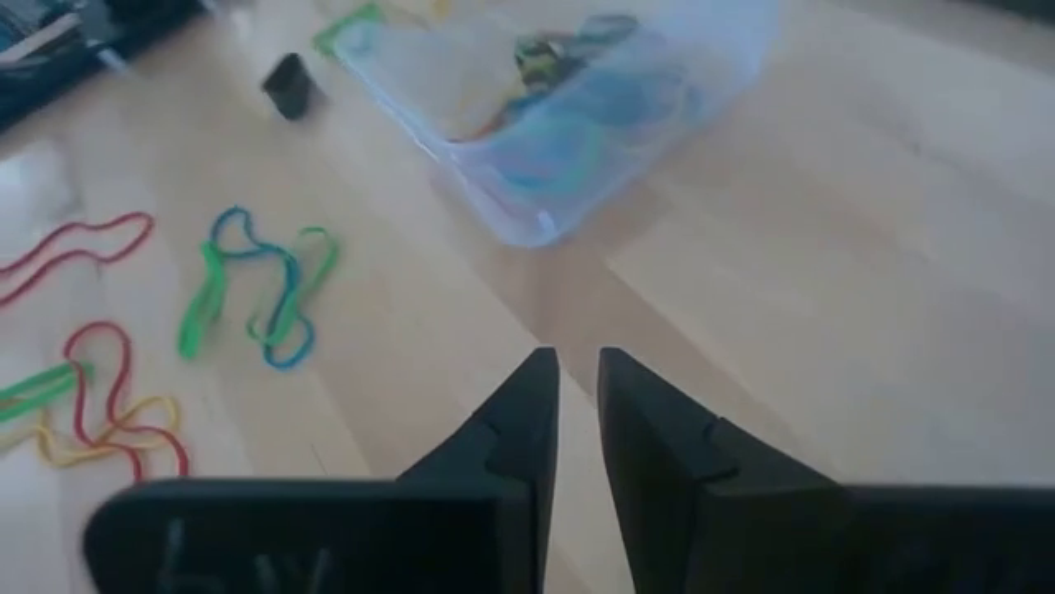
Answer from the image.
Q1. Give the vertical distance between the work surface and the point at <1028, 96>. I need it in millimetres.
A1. 0 millimetres

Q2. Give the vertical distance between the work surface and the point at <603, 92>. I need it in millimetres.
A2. 63 millimetres

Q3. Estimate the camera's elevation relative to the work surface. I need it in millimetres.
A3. 212 millimetres

